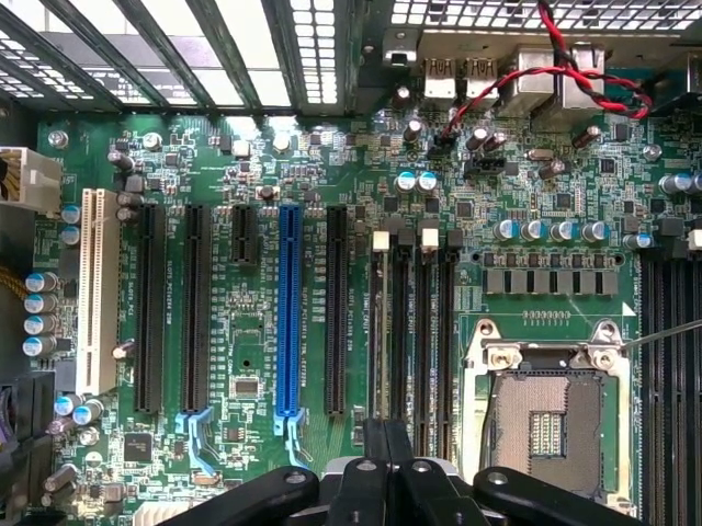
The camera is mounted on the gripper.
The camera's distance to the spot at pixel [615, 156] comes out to 19.9 cm.
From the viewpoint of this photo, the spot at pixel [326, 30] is 13.0 cm away.
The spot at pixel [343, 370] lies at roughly 19.1 cm from the camera.
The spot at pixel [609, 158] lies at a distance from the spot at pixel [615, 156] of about 0.3 cm.
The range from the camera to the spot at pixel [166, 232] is 19.3 cm.
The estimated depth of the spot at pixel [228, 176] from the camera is 19.5 cm.
